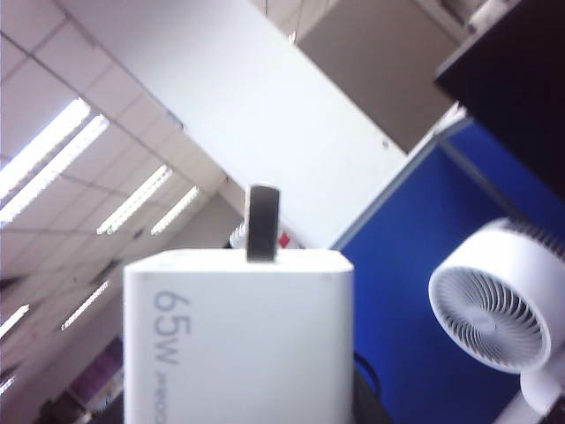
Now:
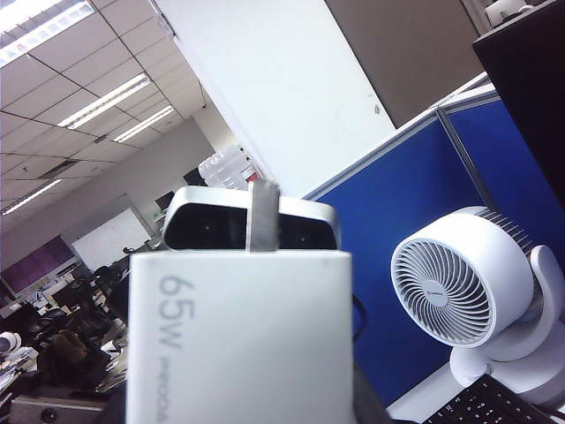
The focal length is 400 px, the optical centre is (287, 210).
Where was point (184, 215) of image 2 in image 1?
moved
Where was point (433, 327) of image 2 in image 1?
[490, 357]
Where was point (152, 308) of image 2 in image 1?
moved
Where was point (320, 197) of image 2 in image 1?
[345, 245]
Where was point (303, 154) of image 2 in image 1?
[327, 201]
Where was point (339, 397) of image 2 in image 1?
moved
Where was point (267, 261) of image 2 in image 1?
moved
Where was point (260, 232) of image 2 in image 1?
moved
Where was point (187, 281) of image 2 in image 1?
moved
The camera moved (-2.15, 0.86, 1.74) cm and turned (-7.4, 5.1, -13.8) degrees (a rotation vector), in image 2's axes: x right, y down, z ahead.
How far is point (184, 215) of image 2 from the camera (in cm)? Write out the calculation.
Same point in image 1: it moved, so can't triangulate
Depth ≈ 15.0 cm
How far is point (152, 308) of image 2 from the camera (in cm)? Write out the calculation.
Same point in image 1: it moved, so can't triangulate
Depth ≈ 7.5 cm
